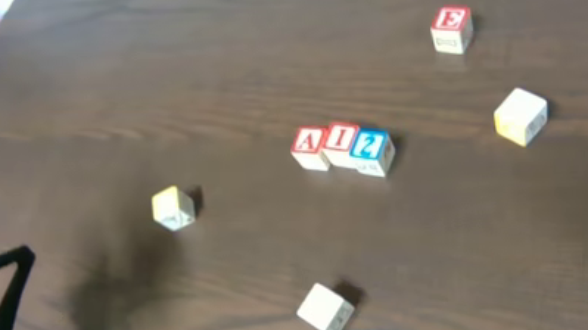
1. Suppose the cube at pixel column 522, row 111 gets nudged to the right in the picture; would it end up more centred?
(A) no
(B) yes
(A)
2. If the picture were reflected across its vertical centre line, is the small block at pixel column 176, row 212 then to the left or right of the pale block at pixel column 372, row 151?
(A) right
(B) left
(A)
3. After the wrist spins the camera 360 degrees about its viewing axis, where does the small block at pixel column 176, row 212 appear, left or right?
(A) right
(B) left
(B)
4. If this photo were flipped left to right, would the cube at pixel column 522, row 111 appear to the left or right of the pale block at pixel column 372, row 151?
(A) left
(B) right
(A)
